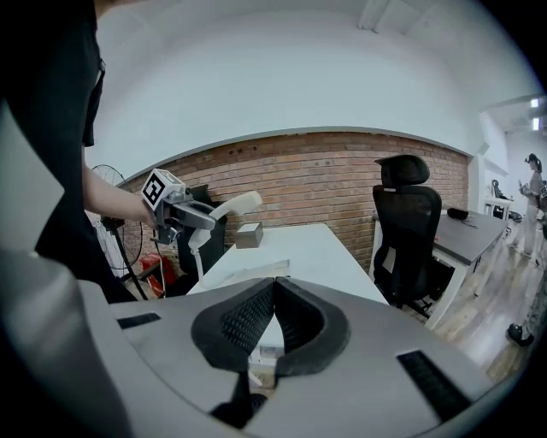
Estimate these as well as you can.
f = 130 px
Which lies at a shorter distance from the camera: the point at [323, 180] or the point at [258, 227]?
point at [258, 227]
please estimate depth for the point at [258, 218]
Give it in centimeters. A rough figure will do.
104
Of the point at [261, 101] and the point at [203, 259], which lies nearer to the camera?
point at [261, 101]
